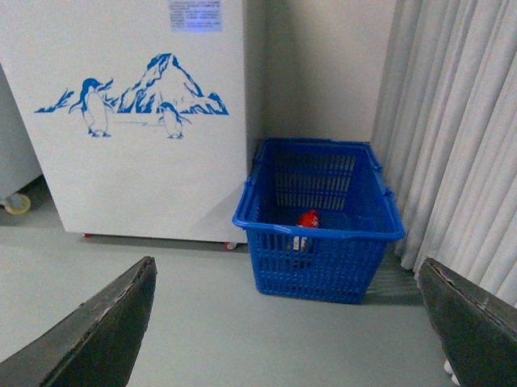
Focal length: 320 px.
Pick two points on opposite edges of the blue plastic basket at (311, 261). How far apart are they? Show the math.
Actual size ~ 32.2 cm
Edge pixels: (235, 212), (402, 227)
Apparent size = sqrt((402 - 235)**2 + (227 - 212)**2) = 168 px
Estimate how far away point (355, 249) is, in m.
0.65
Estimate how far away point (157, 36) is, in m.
0.61
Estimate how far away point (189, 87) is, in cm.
65.8
